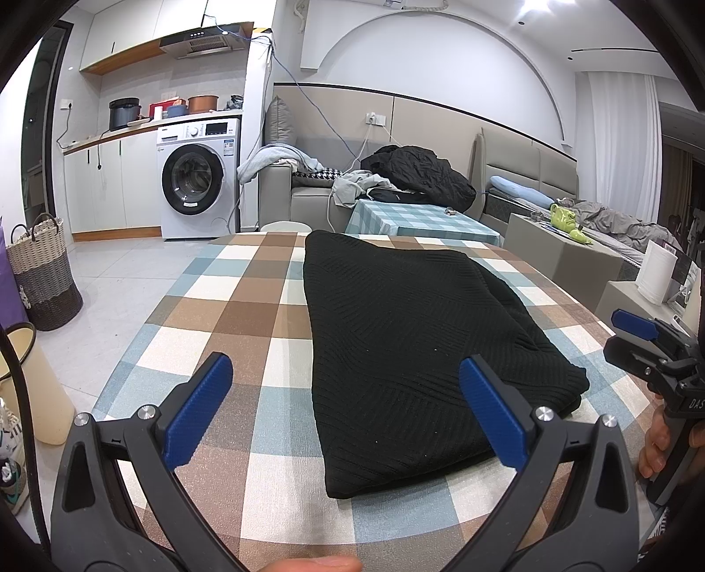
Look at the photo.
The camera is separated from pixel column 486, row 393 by 0.09 m.
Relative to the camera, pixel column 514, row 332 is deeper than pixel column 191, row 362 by 0.04 m.
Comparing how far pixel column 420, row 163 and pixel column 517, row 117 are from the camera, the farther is pixel column 517, row 117.
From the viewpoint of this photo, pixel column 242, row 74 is 1.87 m away.
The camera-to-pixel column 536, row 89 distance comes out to 2.15 m.
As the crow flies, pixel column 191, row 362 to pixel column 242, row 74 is 2.69 m.
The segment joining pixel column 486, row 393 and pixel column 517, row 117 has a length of 3.57 m.
